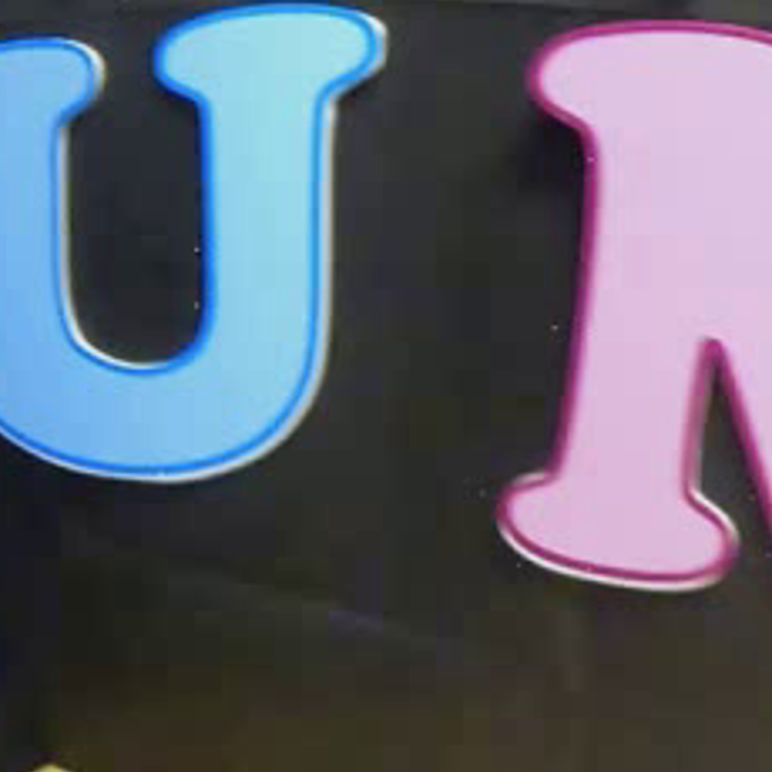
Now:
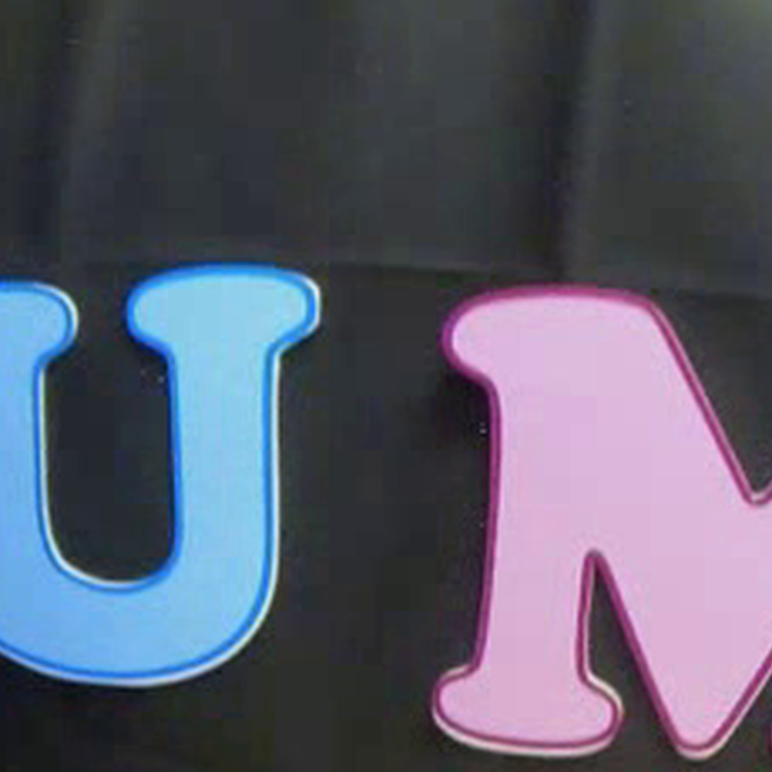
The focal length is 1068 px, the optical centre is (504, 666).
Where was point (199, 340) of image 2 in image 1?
[240, 86]
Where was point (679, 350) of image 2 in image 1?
out of view
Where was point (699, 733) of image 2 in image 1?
out of view
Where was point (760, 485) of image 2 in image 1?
out of view
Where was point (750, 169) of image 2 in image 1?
out of view
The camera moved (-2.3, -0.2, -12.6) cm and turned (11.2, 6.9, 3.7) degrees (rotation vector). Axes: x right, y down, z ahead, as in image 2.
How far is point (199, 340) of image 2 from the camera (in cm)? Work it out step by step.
Same point in image 1: (240, 86)
Lens distortion: too large to triangulate
Depth by eye ~ 65.0 cm
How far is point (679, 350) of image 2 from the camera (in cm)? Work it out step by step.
Same point in image 1: out of view, so can't triangulate
Depth by eye ~ 58.8 cm
